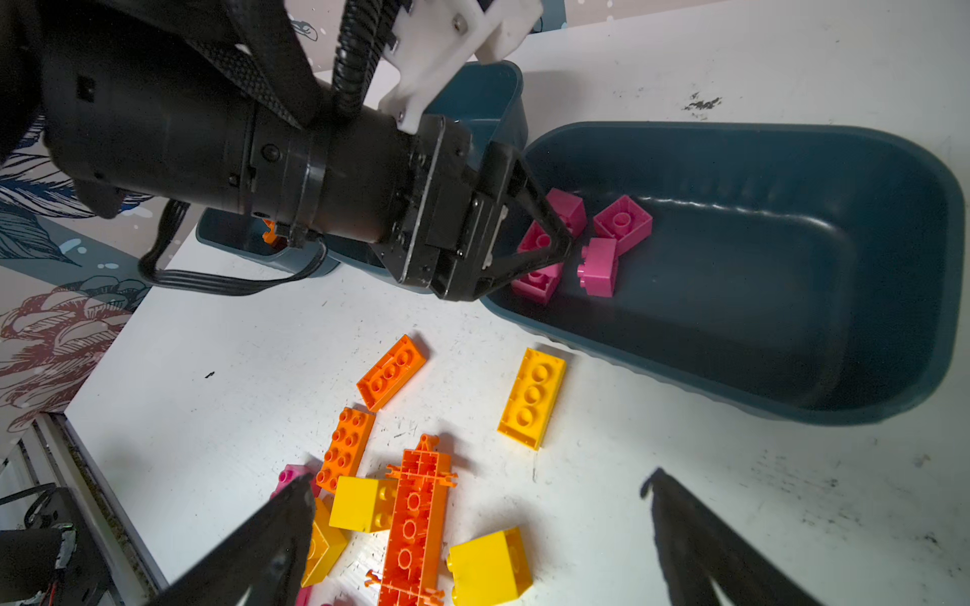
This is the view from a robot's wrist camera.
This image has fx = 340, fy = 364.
- For my lab report, what is the width of the yellow oblong brick at pixel (530, 397)? Roughly is fine. Say it as you would aloud.
- three centimetres
